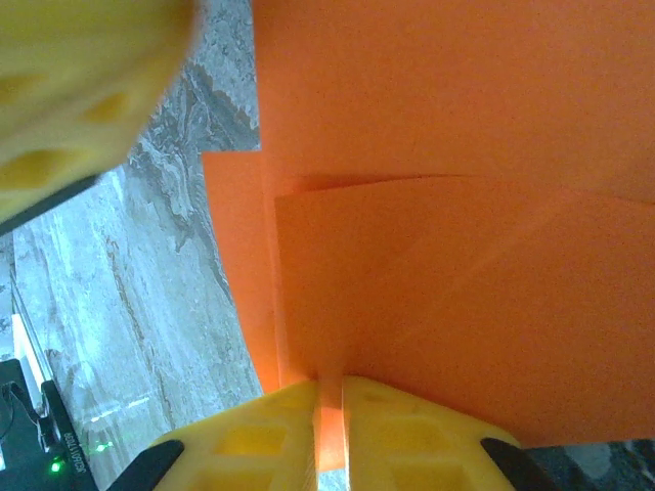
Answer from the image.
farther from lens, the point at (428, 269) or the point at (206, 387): point at (206, 387)
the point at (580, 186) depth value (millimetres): 59
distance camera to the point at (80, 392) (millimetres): 312
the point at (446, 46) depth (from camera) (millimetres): 69
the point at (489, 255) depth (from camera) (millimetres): 69
